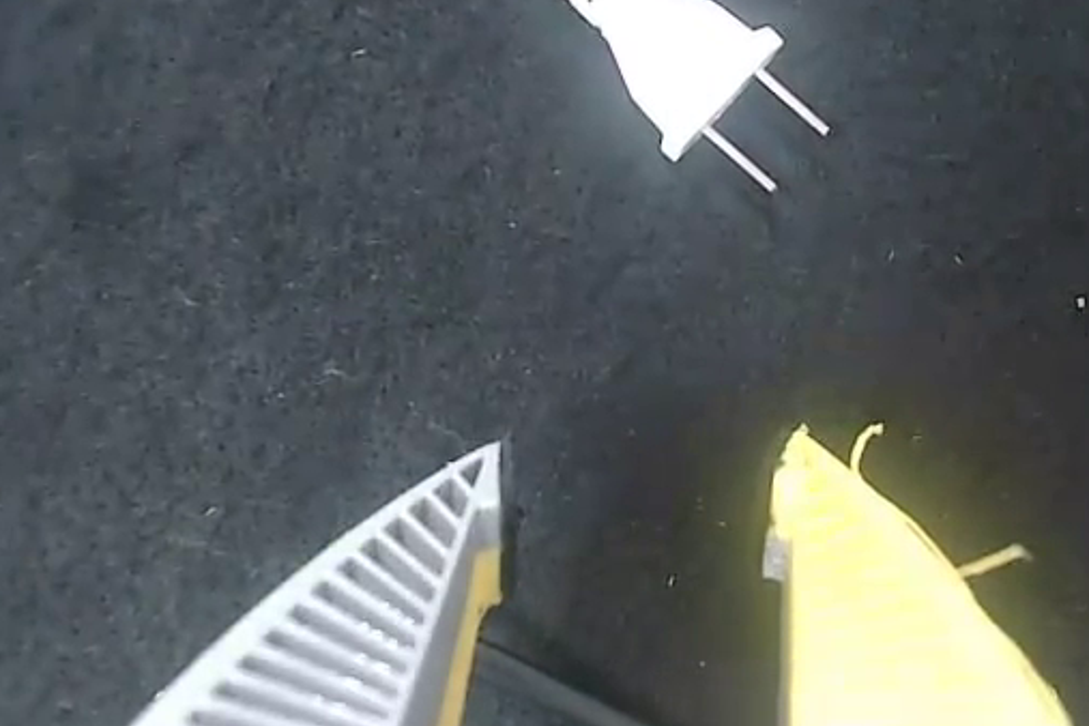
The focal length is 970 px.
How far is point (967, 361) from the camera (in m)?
0.167
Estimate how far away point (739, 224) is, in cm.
16.9
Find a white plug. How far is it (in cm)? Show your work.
Position in the image: (688, 59)
Opposite edges: (627, 89), (733, 15)
Size in pixels = sqrt((733 - 627)^2 + (89 - 15)^2) = 129 px
Physical size ≈ 2.2 cm
Depth = focal length * physical size / size in pixels = 970 * 2.2 / 129 = 16.5 cm
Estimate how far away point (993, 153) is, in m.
0.171
